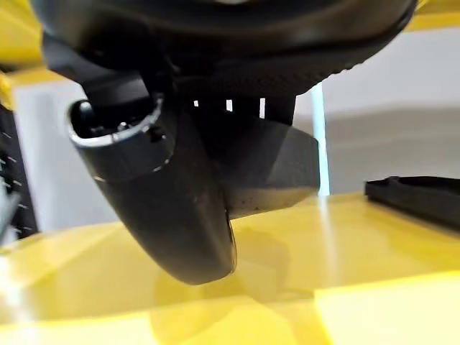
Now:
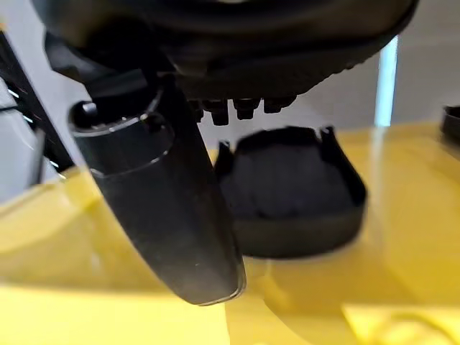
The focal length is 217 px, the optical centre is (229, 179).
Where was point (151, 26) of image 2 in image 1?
on the gripper
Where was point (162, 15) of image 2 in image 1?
on the gripper
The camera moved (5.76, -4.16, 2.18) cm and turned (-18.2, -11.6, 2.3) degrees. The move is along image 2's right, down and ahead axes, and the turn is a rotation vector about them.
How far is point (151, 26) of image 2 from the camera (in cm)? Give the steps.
Match in image 1: it moves with the camera, so can't triangulate
Estimated depth ≈ 4.5 cm
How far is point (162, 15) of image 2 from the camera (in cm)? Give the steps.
Match in image 1: it moves with the camera, so can't triangulate
Estimated depth ≈ 4.4 cm
